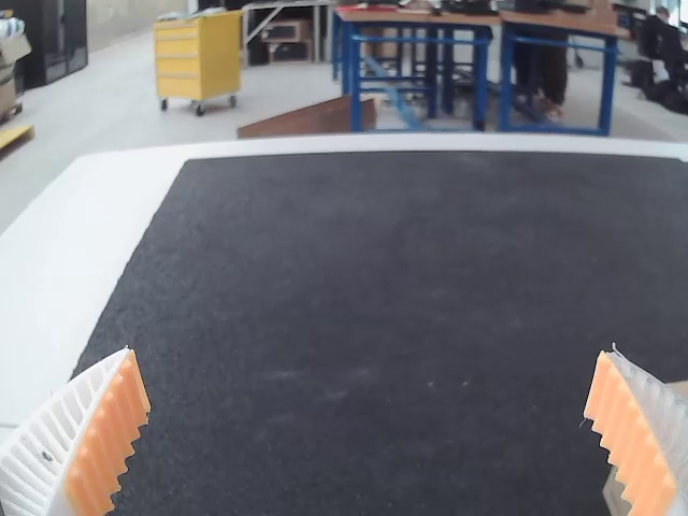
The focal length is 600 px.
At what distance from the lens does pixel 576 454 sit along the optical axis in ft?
1.18

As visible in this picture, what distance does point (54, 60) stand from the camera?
229.96 inches

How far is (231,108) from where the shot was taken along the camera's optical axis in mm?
4327

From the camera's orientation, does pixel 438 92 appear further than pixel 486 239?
Yes

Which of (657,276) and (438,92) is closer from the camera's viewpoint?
(657,276)

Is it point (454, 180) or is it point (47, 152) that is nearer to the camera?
point (454, 180)

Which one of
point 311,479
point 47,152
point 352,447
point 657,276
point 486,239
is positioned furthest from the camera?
point 47,152

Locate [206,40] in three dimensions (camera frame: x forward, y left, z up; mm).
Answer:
(3906, 1200, 1672)

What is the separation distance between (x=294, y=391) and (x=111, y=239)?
388 millimetres

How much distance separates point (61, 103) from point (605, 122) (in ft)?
16.61

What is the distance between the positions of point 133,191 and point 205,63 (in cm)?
355.3

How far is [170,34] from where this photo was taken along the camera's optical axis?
156.14 inches

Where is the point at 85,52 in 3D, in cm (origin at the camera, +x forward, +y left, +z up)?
(644.1, 375.2, 284.8)

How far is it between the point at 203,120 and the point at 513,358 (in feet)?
12.88

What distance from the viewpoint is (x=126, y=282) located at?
0.57 m

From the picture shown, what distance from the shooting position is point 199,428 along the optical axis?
0.39 m

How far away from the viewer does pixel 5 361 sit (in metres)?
0.45

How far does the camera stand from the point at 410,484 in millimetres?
345

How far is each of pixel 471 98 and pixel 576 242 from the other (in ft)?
12.20

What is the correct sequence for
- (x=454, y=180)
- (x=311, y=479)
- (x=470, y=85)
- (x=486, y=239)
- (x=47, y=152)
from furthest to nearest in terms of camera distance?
1. (x=470, y=85)
2. (x=47, y=152)
3. (x=454, y=180)
4. (x=486, y=239)
5. (x=311, y=479)

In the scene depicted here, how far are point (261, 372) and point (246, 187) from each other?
425 millimetres

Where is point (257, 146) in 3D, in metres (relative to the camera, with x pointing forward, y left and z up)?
(1.003, 0.198, 0.213)

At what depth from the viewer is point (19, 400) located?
40.8cm
